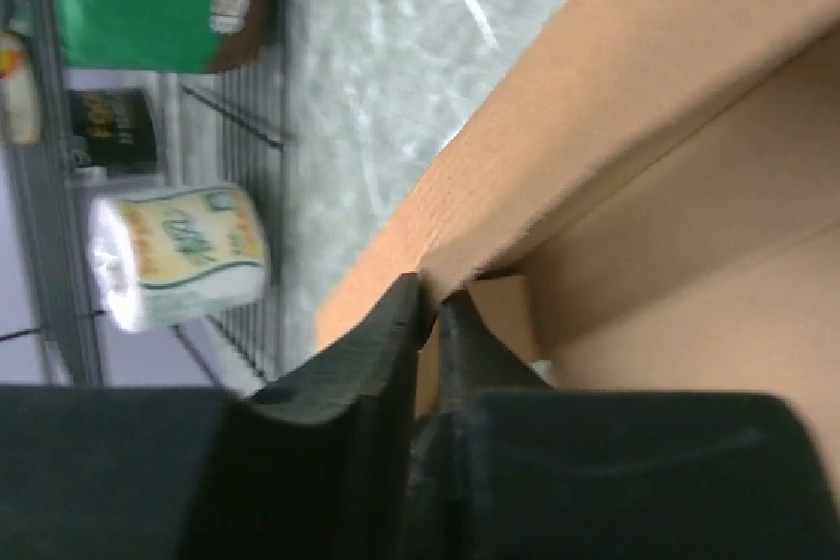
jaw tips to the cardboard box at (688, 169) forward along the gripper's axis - 7 cm
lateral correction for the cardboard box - right
